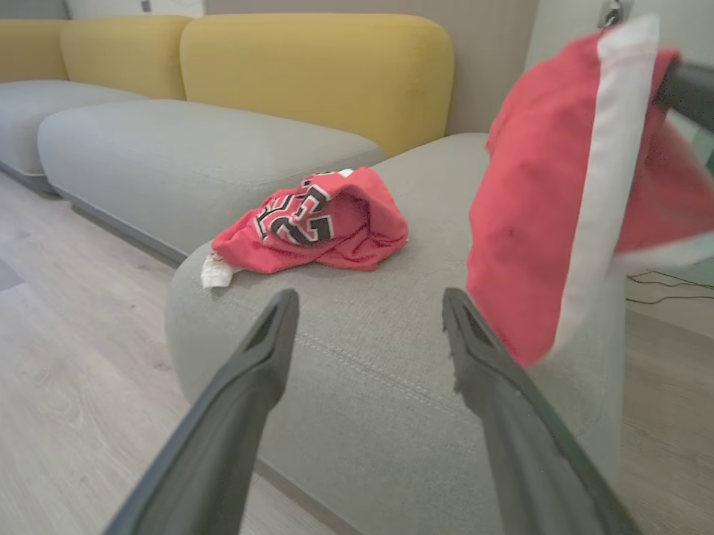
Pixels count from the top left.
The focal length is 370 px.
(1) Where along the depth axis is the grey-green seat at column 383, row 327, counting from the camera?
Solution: 14.4 in
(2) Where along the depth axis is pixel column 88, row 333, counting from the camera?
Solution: 33.5 in
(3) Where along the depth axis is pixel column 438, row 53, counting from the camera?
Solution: 41.6 in
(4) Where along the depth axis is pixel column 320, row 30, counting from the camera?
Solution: 45.0 in
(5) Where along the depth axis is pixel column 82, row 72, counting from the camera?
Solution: 81.4 in
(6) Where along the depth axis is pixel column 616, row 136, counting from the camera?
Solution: 6.3 in
